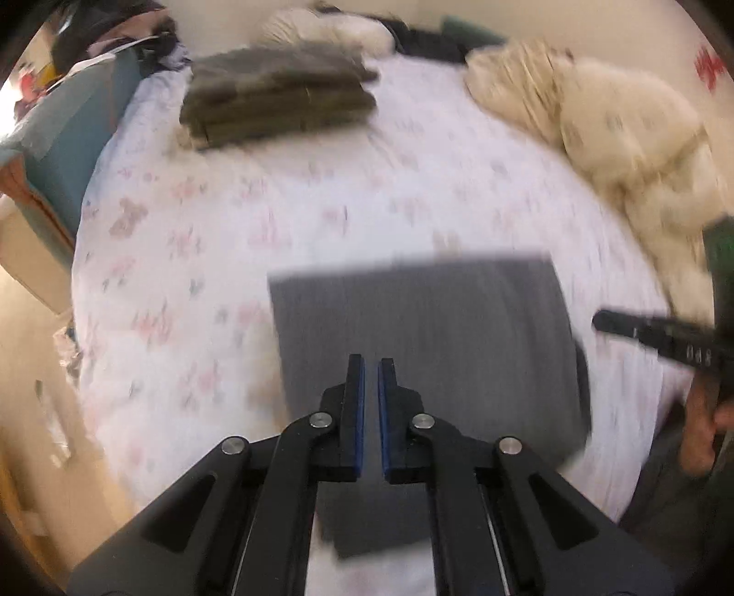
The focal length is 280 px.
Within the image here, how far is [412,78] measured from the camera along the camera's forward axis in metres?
0.665

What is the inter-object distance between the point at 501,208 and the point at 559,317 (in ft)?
0.713

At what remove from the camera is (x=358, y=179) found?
375 millimetres

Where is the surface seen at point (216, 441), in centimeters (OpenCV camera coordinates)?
(-12.7, 12.2, 19.0)

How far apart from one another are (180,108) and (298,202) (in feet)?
1.478

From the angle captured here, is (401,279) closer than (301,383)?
No

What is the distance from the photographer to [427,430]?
0.234 feet

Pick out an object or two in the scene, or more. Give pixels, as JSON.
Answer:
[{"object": "cream duvet", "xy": [610, 119]}]

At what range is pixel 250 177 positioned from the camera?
34.5cm

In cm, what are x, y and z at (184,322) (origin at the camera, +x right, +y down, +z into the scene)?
(-18.1, 2.6, 23.6)

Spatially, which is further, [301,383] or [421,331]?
[421,331]

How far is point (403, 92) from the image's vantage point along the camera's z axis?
577 mm

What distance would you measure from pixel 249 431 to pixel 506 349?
231 mm

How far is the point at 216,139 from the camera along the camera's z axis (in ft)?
1.153

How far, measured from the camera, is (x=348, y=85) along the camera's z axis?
1.138ft

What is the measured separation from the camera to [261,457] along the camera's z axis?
0.064m

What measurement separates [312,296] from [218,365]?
0.110 metres
